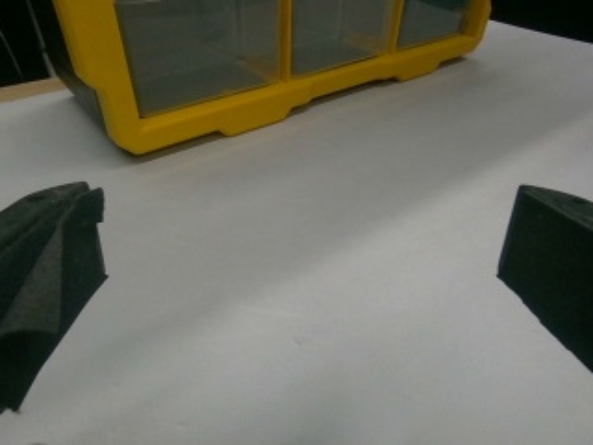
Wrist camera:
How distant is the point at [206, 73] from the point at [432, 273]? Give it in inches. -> 7.3 inches.
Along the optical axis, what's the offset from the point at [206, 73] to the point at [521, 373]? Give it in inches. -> -4.2 inches.
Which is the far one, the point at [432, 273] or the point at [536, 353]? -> The point at [432, 273].
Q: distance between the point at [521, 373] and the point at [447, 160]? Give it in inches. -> 6.2 inches.
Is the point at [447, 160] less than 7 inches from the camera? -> No.
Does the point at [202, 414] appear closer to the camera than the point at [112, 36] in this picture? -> Yes.
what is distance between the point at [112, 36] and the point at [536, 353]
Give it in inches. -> 9.6 inches.
